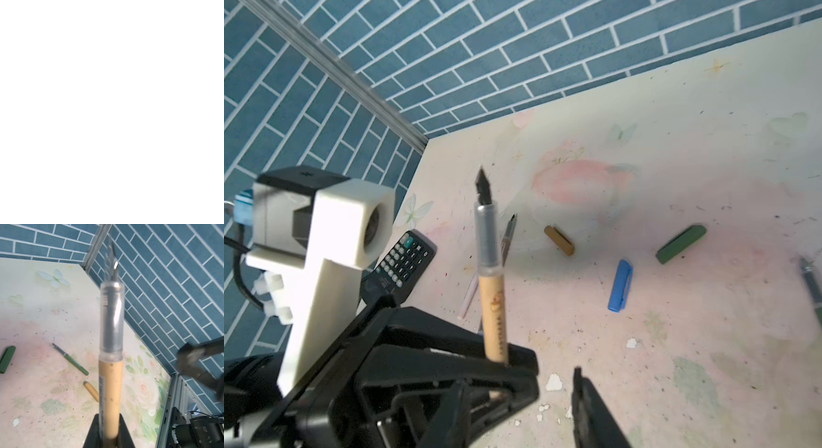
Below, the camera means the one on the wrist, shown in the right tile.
How far to the side of the end effector does the blue cap @ [621, 285] lie, in cm? Round it.
right by 13
How far the fingers are from the gold pen @ [493, 309], in cm? Round it. Number only.
4
How far does the TCP still need to travel forward to reach the level of the gold cap @ [559, 240], in cm? Round it. Number only.
32
gripper pushed 10 cm where it points... still short of the blue cap @ [621, 285]?
yes
The gold cap @ [559, 240] sits on which side of the fingers, left or right?
right
